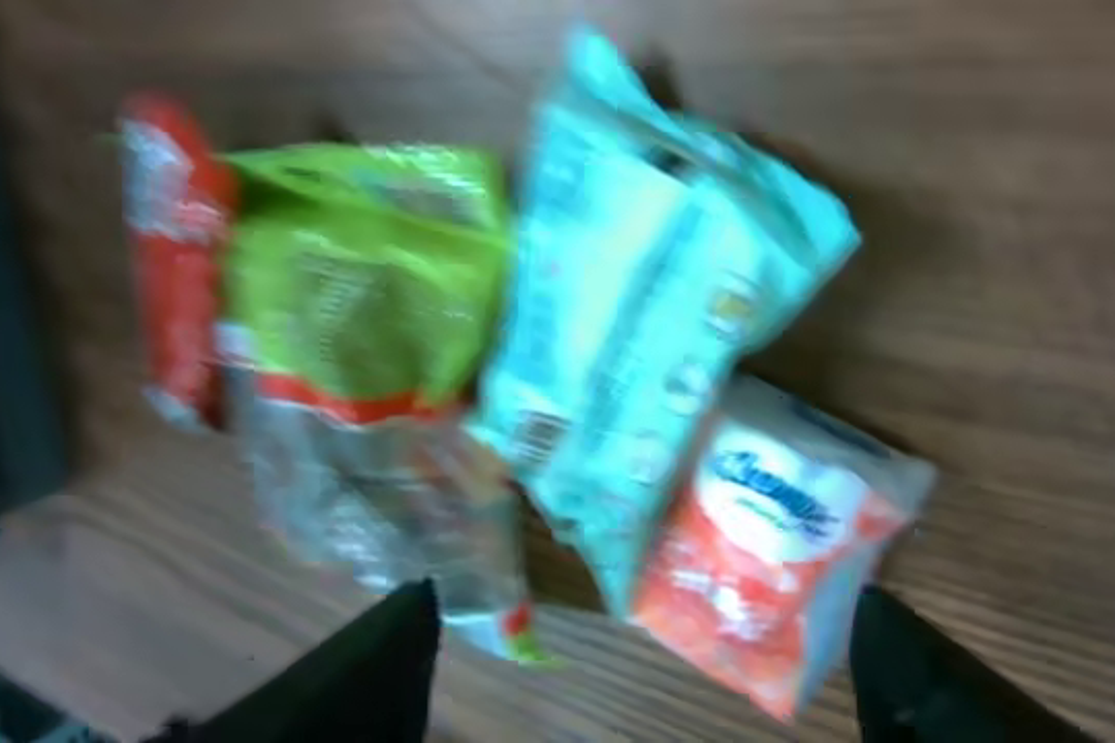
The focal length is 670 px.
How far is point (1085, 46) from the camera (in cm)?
12.6
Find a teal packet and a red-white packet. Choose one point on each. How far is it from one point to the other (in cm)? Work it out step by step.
Teal packet: pixel (651, 310), depth ≈ 13.9 cm
Red-white packet: pixel (785, 539), depth ≈ 14.5 cm
Difference in the image plane ≈ 5.7 cm
Depth difference = 14.5 − 13.9 = 0.6 cm
Distance = √(difference in the image plane² + depth difference²) = √(5.7² + 0.6²) = 5.7 cm
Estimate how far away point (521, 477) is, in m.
0.200
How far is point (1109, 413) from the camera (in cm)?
14.2
